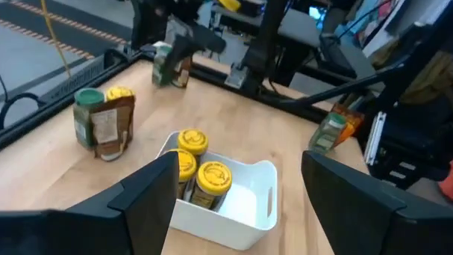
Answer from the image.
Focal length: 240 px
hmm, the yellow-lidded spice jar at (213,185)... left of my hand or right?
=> Left
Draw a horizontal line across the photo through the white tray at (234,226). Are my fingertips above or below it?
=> Above
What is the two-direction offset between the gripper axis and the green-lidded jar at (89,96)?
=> Left 8.7 inches, down 1.6 inches
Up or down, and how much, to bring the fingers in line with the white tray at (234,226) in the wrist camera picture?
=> Down 7.4 inches
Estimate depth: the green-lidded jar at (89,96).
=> Around 15.7 inches
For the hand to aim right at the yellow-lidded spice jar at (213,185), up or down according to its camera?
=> Down
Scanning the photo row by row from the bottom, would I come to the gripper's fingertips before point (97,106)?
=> Yes
